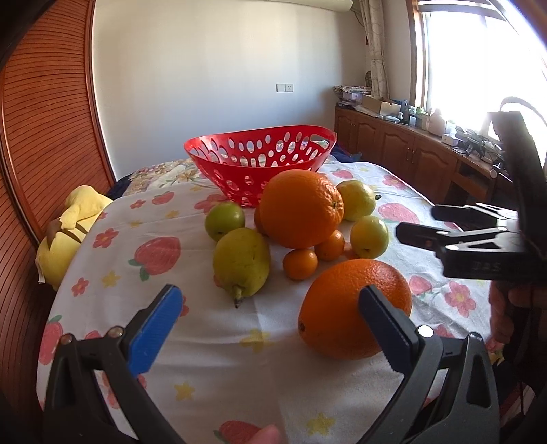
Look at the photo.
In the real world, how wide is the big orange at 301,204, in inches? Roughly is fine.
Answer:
Best guess: 3in.
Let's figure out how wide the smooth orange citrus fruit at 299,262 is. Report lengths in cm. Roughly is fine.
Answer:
Looks like 4cm.
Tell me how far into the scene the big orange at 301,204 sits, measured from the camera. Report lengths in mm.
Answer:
I'd estimate 177mm.
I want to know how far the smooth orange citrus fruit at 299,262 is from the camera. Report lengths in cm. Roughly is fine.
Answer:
21cm.
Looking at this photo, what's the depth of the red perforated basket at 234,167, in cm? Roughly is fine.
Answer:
24cm.
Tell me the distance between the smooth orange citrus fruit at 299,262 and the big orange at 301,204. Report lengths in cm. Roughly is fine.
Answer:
roughly 6cm
